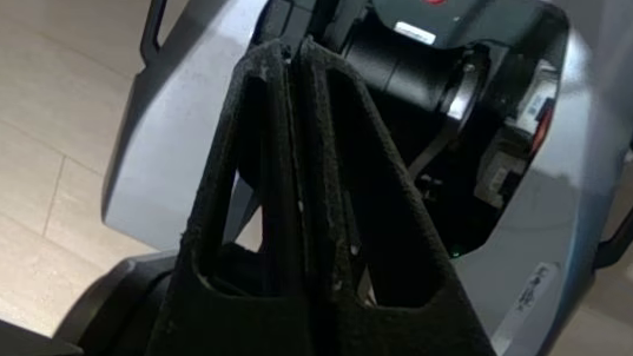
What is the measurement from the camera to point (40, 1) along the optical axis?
121.4 cm

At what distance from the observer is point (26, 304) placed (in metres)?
1.583

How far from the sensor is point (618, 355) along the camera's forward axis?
1340 millimetres

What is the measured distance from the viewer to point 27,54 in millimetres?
1271

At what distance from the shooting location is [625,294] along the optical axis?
127.3 cm

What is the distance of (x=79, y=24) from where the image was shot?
1.213 meters
